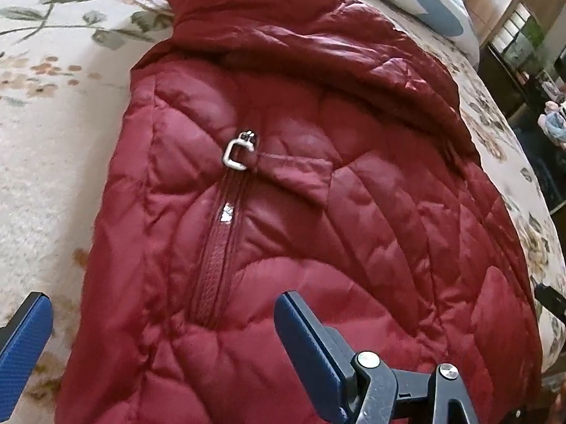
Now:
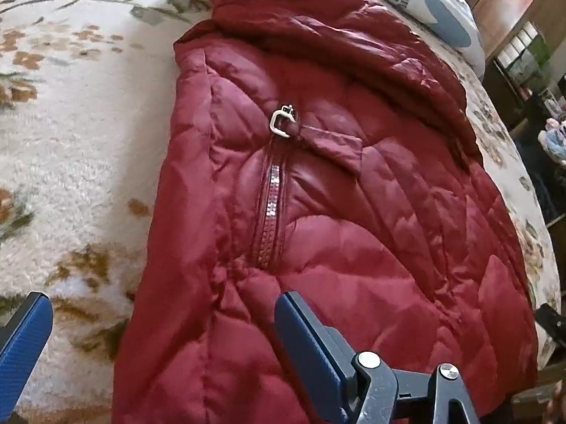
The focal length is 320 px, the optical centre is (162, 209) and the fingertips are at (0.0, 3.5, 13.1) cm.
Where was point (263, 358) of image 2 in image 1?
[195, 419]
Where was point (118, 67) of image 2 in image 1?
[73, 102]
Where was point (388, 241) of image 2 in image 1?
[360, 276]
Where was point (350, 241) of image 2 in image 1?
[310, 284]
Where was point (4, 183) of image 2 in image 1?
out of view
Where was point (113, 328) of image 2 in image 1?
[59, 379]
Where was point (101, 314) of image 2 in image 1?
[48, 365]
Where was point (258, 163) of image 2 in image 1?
[207, 203]
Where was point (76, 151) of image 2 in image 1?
[25, 200]
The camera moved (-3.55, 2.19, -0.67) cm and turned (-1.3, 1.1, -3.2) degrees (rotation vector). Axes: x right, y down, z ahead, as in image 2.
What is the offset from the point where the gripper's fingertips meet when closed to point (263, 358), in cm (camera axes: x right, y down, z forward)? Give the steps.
Same point in image 1: (195, 419)
Lens distortion: too large to triangulate
Estimated depth ≈ 11.6 cm
Right of the camera ≈ 4.1 cm
Down from the camera ≈ 6.1 cm
Offset = (right, down, depth) - fingertips = (4.1, 6.1, 11.6) - (0.0, 3.5, 13.1) = (4.1, 2.6, -1.5) cm
Would the fingertips close on that exact spot? no
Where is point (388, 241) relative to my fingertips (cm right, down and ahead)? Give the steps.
Same point in image 1: (360, 276)
Lens distortion: too large to triangulate
Estimated depth ≈ 16.8 cm
Right of the camera ≈ 14.6 cm
Down from the camera ≈ 2.0 cm
Offset = (right, down, depth) - fingertips = (14.6, 2.0, 16.8) - (0.0, 3.5, 13.1) = (14.6, -1.5, 3.7) cm
Would the fingertips close on that exact spot? no
